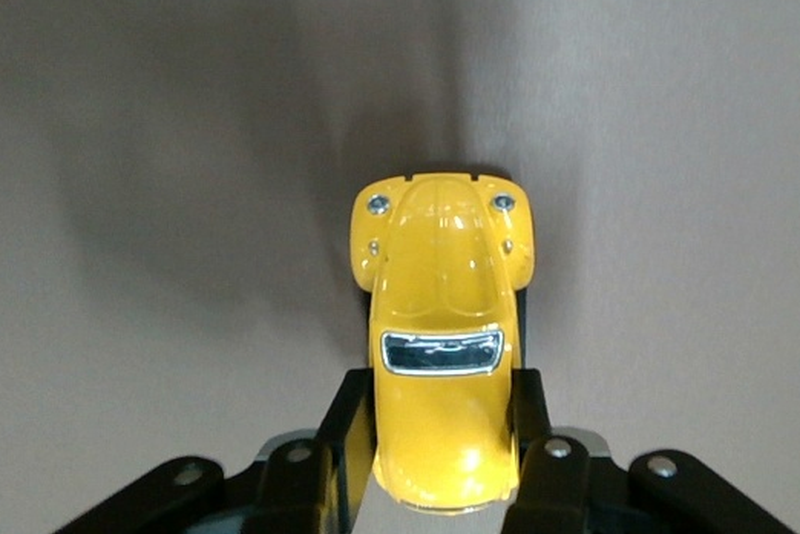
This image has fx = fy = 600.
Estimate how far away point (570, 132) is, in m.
0.159
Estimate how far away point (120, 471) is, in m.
0.175
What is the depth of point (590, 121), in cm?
15.8
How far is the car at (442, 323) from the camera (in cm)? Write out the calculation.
True span: about 7.9 cm
Edge pixels: (442, 174), (442, 511)
Span in the image = 511 - 174 = 337 px
Depth = focal length * true span / span in the image = 600 * 7.9 / 337 = 14.1 cm
